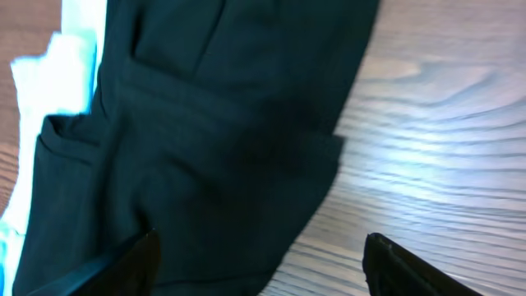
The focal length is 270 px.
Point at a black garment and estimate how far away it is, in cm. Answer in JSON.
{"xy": [198, 156], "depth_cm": 16.8}
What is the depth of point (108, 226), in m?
0.17
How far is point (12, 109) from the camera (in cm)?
24.1
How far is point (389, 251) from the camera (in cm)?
7.9
